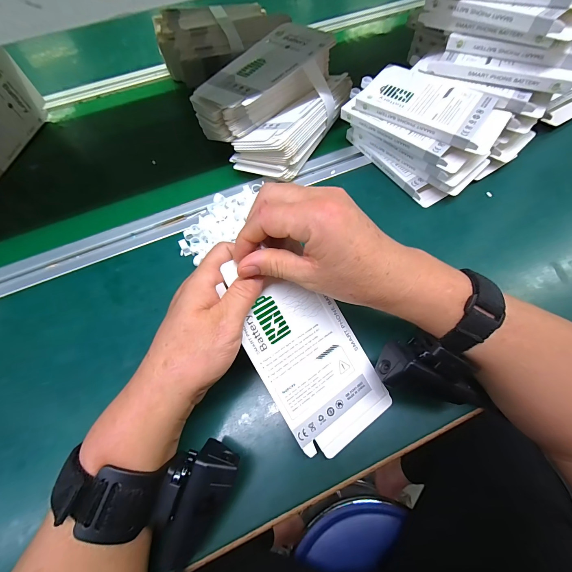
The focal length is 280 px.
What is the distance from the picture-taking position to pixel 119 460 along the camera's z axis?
15.9cm

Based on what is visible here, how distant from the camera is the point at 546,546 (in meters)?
0.365

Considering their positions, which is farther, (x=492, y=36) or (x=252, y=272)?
(x=492, y=36)

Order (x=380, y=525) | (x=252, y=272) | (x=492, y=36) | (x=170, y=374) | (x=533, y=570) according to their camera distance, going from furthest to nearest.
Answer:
(x=380, y=525), (x=533, y=570), (x=492, y=36), (x=252, y=272), (x=170, y=374)

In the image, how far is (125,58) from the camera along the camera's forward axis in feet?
1.698

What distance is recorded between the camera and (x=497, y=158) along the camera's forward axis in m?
0.326

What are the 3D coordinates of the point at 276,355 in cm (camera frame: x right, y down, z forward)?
(-0.8, 5.5, 21.8)

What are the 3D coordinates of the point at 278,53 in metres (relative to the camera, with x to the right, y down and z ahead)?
(-0.009, -0.277, 0.329)

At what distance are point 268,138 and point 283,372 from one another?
251mm

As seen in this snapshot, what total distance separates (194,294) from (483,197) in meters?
0.354

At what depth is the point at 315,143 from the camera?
35.9 cm

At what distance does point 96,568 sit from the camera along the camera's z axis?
0.152m

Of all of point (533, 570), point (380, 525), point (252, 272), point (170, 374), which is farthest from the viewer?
point (380, 525)

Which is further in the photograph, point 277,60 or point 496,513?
point 496,513

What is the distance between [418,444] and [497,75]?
0.384m

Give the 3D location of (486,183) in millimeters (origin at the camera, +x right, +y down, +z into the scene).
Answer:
(248, -127, 340)

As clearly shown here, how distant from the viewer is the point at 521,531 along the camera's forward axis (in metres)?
0.382

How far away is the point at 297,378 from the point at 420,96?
33.0 centimetres

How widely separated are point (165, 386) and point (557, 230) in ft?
1.401

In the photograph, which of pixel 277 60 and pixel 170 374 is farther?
pixel 277 60

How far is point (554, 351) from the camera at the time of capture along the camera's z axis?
0.187 m

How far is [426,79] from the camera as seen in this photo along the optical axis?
322 mm

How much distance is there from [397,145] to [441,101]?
60mm
